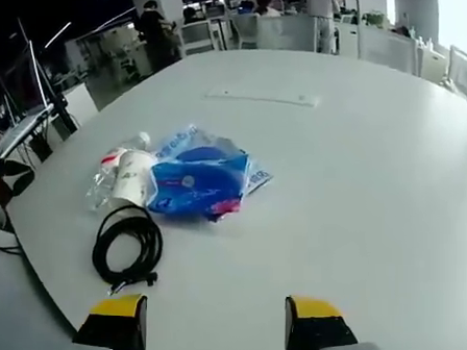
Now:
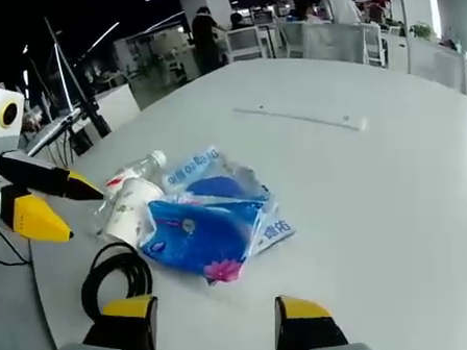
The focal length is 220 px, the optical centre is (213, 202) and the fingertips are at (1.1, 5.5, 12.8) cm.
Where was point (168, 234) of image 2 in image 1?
[170, 192]
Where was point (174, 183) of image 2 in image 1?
[162, 157]
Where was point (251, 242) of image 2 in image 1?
[244, 184]
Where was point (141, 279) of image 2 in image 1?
[151, 237]
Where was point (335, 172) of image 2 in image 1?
[298, 137]
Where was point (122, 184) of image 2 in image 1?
[119, 159]
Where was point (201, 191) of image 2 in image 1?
[190, 158]
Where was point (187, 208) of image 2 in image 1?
[186, 166]
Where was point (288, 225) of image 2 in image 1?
[266, 173]
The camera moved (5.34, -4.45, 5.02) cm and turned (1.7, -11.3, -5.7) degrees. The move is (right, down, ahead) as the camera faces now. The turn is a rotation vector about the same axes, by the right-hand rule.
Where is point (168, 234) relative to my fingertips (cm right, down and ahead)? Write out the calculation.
Match in image 1: (170, 192)
Lens distortion: small
Without the rotation = (170, 192) rotated by (-1.7, 11.3, 5.7) degrees = (215, 197)
Disparity in x = 215 - 168 = 47 px
Pixels from centre = 215 - 213 = 2 px
Depth = (focal length × move right - pixels from centre × move ahead) / disparity = (220 × 5.34 - 2 × 5.02) / 47 = (1174.8 - 10.04) / 47 = 1164.76 / 47 = 24.8 cm
Right of the camera ≈ -5.2 cm
Down from the camera ≈ 3.7 cm
From the fingertips = (right, down, depth) - fingertips = (-5.2, 3.7, 24.8) - (1.1, 5.5, 12.8) = (-6.3, -1.8, 12.0) cm
Between the fingers? no
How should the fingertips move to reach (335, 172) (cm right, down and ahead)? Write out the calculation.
Match in image 1: (298, 137)
Lens distortion: too large to triangulate
Depth by eye ≈ 26.8 cm
Right of the camera ≈ 16.8 cm
Down from the camera ≈ -4.2 cm
From the fingertips = (right, down, depth) - fingertips = (16.8, -4.2, 26.8) - (1.1, 5.5, 12.8) = (15.7, -9.7, 14.0) cm
Between the fingers? no
